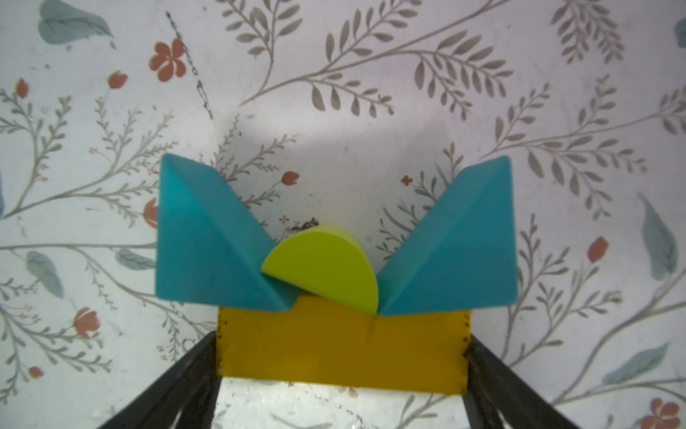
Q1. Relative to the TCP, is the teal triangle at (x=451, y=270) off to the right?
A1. yep

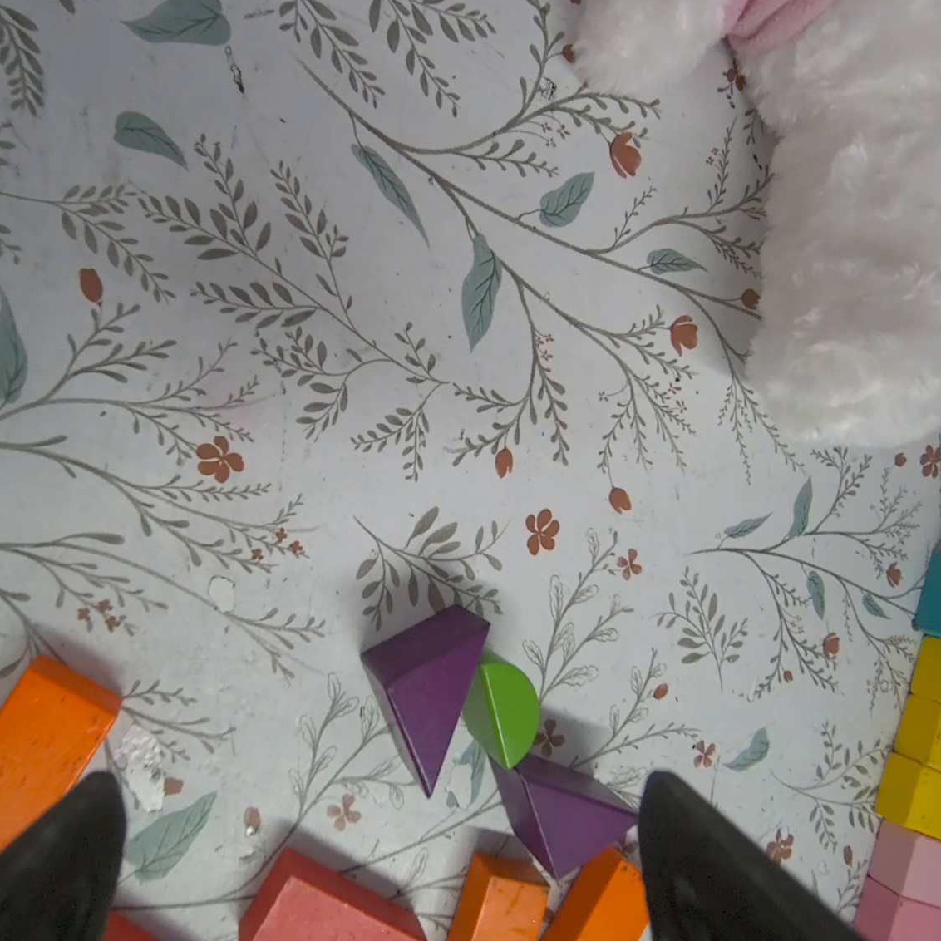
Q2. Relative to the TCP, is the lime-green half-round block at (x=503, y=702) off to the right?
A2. yep

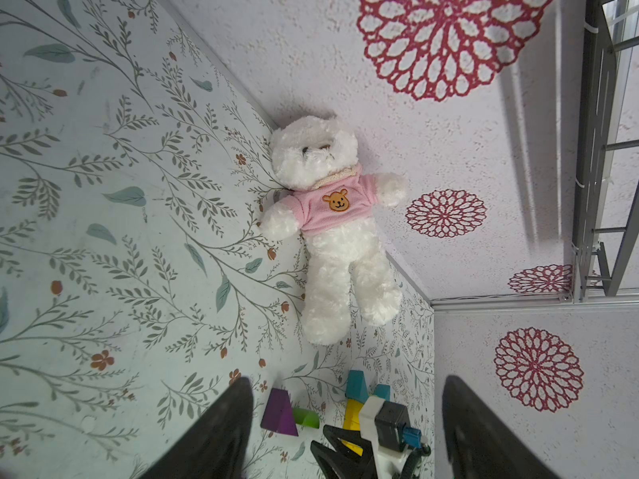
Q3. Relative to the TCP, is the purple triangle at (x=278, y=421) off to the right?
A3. nope

